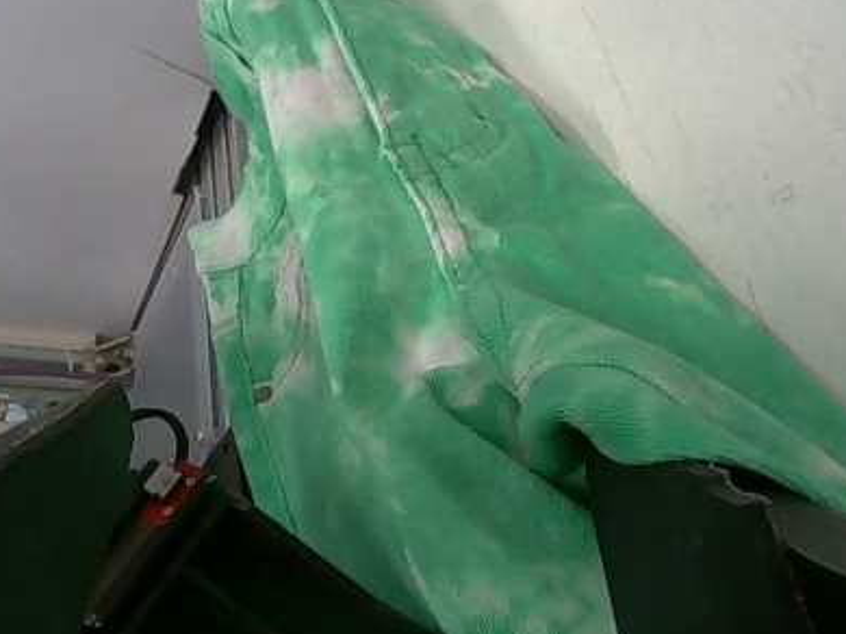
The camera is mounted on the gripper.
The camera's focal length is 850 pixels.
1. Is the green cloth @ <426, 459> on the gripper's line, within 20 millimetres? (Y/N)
N
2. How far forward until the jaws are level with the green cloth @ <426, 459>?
13 millimetres
